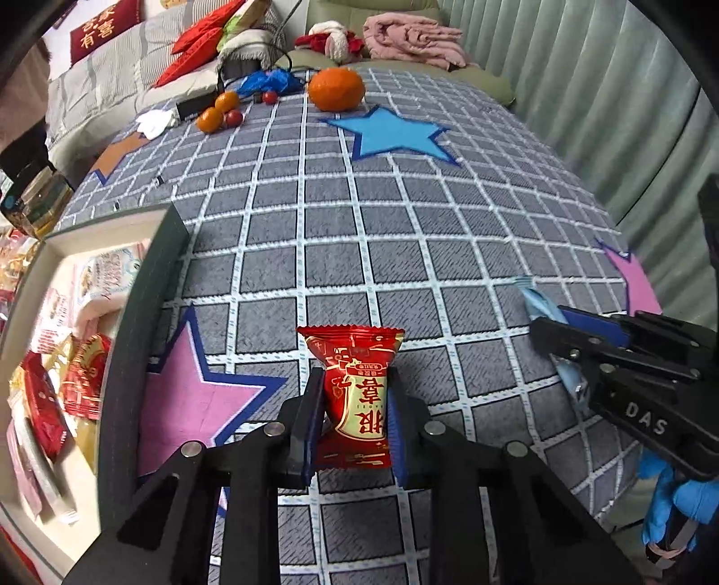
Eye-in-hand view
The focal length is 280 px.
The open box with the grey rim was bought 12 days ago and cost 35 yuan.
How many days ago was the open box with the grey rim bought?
It was bought 12 days ago.

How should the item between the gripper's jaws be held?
Gently, without crushing it

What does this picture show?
A black gripper holds a shiny red packet over a checked tabletop with colourful stars, with an open box of wrapped snacks on the left and fruit near the far end.

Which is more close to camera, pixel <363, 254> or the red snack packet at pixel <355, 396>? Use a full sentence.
Comparing how far pixel <363, 254> and the red snack packet at pixel <355, 396> are from the camera, the nearer is the red snack packet at pixel <355, 396>.

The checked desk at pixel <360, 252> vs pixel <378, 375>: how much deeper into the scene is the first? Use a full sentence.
The checked desk at pixel <360, 252> sits deeper in the scene than pixel <378, 375>, by 7.7 centimeters.

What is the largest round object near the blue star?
An orange citrus fruit

